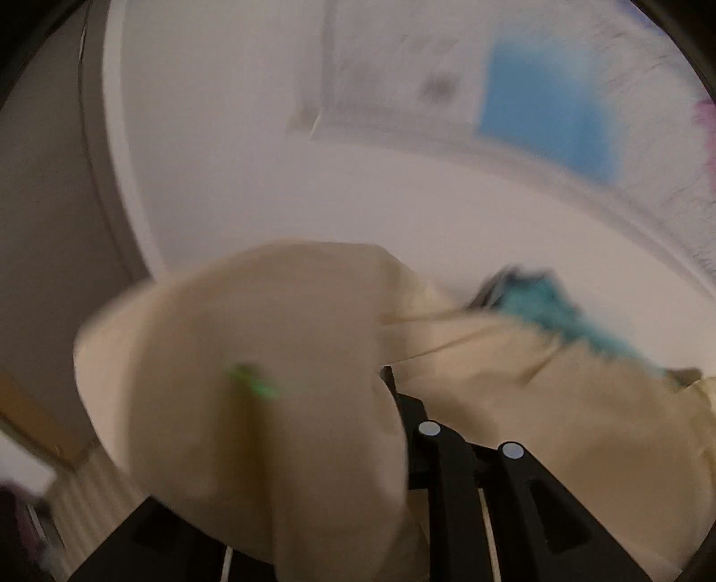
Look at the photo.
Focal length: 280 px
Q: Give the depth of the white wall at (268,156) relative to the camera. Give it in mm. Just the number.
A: 280
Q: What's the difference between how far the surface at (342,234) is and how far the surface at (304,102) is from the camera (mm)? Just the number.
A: 84
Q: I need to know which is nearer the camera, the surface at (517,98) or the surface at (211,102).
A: surface at (517,98)
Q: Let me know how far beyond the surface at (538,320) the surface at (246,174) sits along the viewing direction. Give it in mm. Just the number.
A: 125
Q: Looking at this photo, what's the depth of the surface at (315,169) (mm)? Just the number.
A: 261
